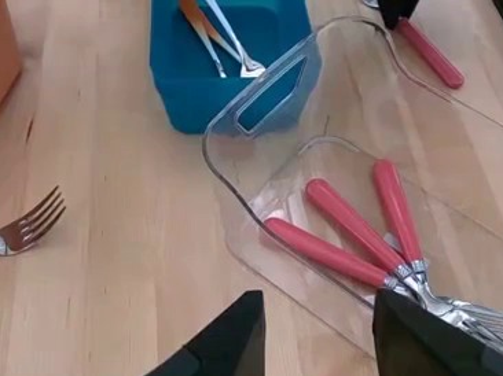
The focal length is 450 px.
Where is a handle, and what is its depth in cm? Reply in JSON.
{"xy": [307, 244], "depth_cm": 32.6}
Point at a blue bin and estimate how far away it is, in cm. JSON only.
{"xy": [270, 22], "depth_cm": 44.9}
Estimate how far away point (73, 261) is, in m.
0.317
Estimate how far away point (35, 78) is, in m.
0.391
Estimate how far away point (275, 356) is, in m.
0.299
